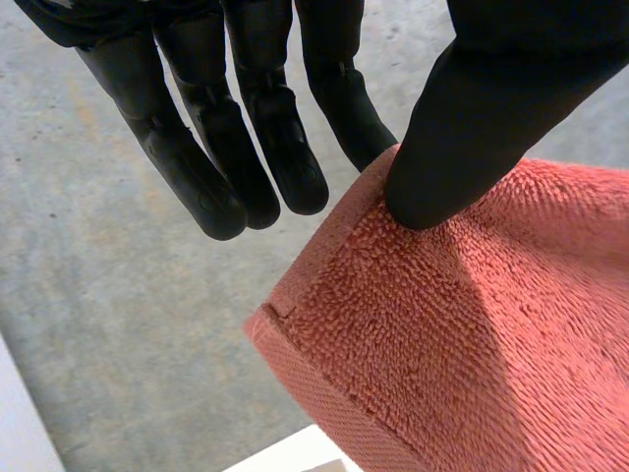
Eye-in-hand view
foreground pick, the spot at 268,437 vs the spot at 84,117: The spot at 84,117.
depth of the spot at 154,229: 590 mm.
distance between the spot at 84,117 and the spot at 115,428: 479 mm.
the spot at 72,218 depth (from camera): 567 mm.
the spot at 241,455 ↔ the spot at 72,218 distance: 468 mm.
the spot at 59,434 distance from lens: 584 mm.
